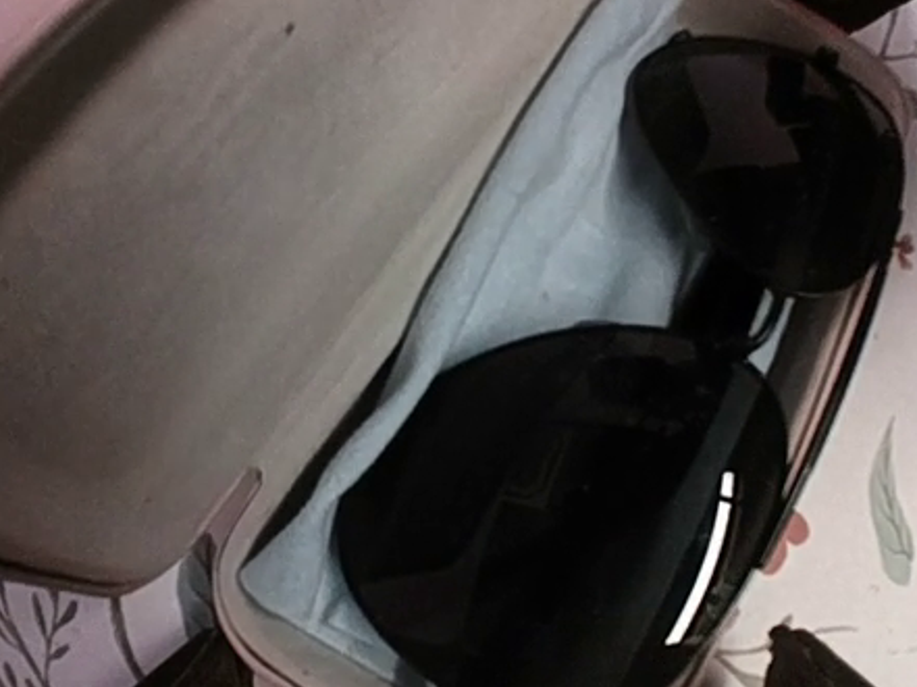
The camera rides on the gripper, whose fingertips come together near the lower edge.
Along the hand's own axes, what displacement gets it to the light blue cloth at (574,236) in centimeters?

1.2 centimetres to the right, then 4.8 centimetres up, then 4.9 centimetres forward

